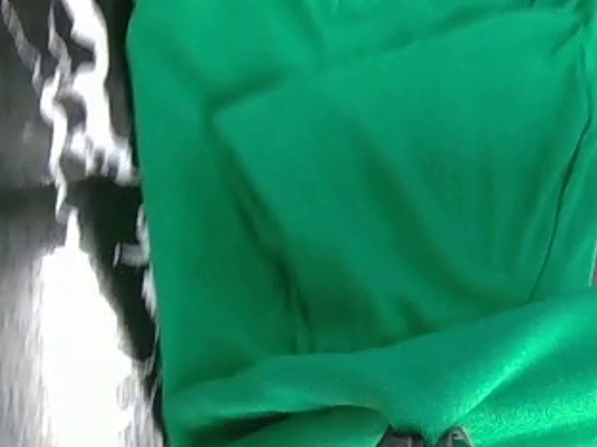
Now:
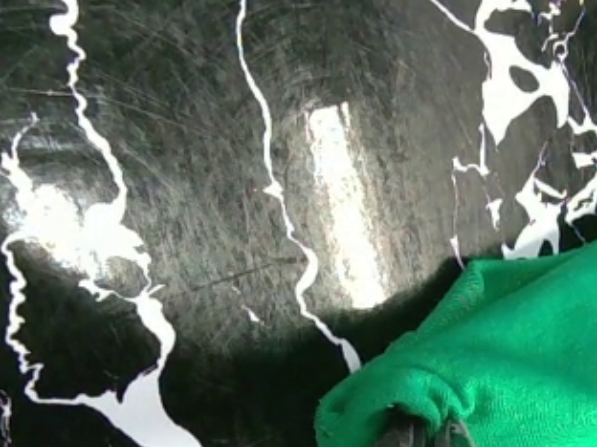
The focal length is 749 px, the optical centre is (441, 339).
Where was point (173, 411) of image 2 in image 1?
[95, 4]
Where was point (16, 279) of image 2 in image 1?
out of view
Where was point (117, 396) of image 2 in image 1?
out of view
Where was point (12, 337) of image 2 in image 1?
out of view
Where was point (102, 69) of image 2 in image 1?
out of view
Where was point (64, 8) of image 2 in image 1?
out of view
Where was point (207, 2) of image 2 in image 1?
out of view
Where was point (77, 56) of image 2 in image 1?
out of view
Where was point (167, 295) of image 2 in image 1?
out of view
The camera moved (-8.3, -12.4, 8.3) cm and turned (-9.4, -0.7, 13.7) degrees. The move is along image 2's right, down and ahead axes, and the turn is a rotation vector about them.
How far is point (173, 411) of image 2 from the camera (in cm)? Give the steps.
Same point in image 1: (95, 4)
Lens distortion: small
Corrected for the turn = (95, 4) rotated by (9.4, 0.7, -13.7) degrees = (-12, -51)
Parallax in y = -51 − 411 = -462 px
Pixels from centre = -51 − 339 = -390 px
Depth = (focal length × move down − pixels from centre × move ahead) / parallax = (749 × (-12.4) − (-390) × 8.3) / (-462) = (-9287.6 − (-3237)) / (-462) = -6050.6 / (-462) = 13.1 cm
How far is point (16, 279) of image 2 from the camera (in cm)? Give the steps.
Same point in image 1: out of view, so can't triangulate
Depth by eye ≈ 10.6 cm
